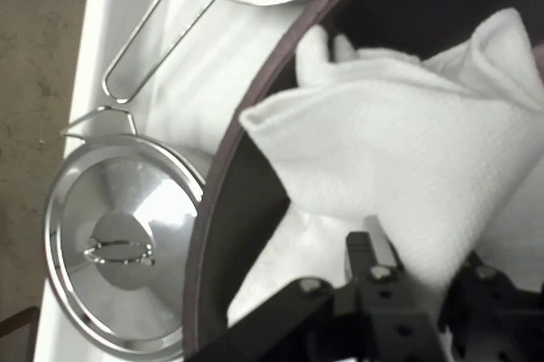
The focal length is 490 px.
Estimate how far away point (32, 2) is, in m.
1.372
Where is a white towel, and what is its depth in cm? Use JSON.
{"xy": [407, 140], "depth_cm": 14.0}
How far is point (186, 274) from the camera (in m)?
0.182
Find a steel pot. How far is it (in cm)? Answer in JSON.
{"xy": [129, 180], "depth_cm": 21.2}
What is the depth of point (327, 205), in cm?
16.5
